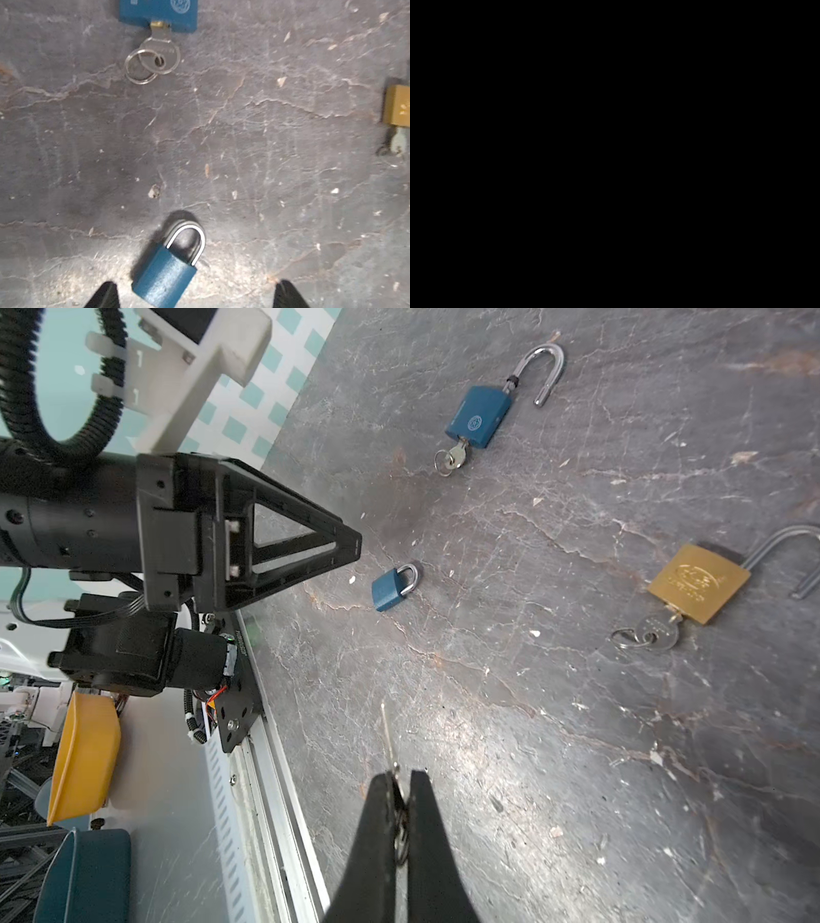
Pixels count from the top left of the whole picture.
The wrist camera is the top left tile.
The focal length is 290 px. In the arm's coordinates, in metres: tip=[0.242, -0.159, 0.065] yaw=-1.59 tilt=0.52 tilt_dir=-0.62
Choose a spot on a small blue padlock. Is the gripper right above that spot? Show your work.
Small blue padlock: at (164, 277)
Spot straight below the gripper: (156, 234)
Gap right in the image ≈ 0.001 m
Gap up in the image ≈ -0.017 m
Image right, in the arm's axes = (cos(yaw), sin(yaw)) = (cos(-1.59), sin(-1.59)) = (-0.019, -1.000)
Image up, in the arm's axes = (-sin(yaw), cos(yaw)) = (1.000, -0.019)
Move = gap right · image right + gap up · image up = 0.001 · (-0.019, -1.000) + (-0.017) · (1.000, -0.019) = (-0.017, -0.001) m
New position = tip + move = (0.242, -0.159) + (-0.017, -0.001) = (0.225, -0.160) m
Distance to move = √((-0.017)² + (-0.001)²) = 0.017 m
Lined up (within 0.02 m)? 0.017 < 0.02, so yes
